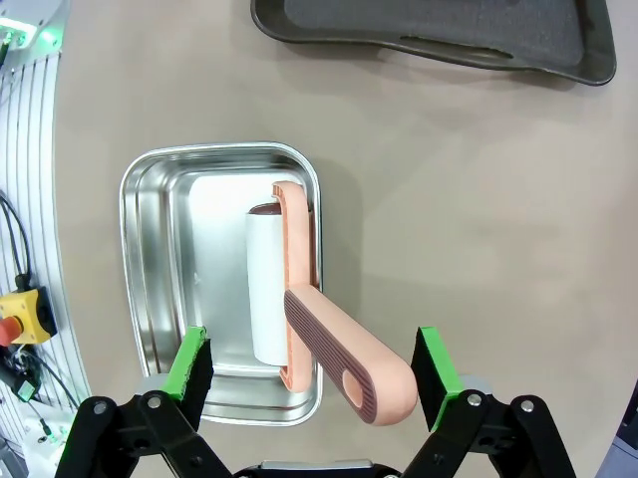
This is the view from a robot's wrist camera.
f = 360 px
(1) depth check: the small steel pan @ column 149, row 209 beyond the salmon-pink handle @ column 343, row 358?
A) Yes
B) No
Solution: A
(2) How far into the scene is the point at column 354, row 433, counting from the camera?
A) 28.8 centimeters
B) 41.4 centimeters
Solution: A
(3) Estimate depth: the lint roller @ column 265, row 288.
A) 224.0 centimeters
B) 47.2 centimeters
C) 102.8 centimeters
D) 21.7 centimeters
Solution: D
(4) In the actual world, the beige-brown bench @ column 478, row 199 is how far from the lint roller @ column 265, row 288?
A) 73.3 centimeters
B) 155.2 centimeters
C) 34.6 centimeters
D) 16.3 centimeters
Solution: D
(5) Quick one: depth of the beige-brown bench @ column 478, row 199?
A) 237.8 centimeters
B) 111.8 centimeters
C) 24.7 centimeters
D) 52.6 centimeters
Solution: C
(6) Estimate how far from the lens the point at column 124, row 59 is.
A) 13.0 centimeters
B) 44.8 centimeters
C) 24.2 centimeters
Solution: C
